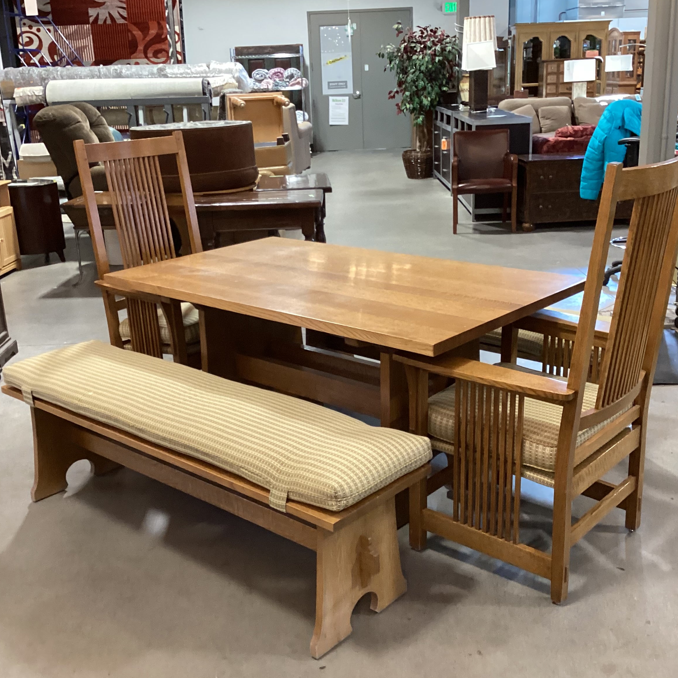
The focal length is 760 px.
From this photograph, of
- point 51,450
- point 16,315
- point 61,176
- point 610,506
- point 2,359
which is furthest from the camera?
point 61,176

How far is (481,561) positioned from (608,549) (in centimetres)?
38

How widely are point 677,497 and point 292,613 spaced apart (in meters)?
1.36

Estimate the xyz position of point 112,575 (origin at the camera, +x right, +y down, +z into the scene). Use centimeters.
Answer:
(-66, 69, 222)

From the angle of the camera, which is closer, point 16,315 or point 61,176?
point 16,315

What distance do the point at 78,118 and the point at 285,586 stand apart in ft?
15.9

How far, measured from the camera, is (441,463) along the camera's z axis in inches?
110

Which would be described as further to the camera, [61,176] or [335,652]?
[61,176]

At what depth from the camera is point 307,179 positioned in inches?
193

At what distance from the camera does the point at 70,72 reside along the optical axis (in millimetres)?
9995

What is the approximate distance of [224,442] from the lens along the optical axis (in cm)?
194

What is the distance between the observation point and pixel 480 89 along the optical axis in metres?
7.82

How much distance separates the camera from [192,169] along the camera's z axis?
4381 mm

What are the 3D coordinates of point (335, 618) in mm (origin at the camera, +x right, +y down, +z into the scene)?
(-9, 688, 1869)

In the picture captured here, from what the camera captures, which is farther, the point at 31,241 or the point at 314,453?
the point at 31,241

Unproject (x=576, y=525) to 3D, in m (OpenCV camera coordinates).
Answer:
(0.63, 0.49, 2.01)

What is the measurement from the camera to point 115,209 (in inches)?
121

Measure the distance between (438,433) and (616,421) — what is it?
0.50 m

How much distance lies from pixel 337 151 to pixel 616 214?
27.5 ft

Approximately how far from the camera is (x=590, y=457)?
2068mm

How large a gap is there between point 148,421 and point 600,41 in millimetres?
12968

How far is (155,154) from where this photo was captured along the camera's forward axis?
322 cm

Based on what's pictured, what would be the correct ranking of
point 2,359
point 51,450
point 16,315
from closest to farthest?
1. point 51,450
2. point 2,359
3. point 16,315
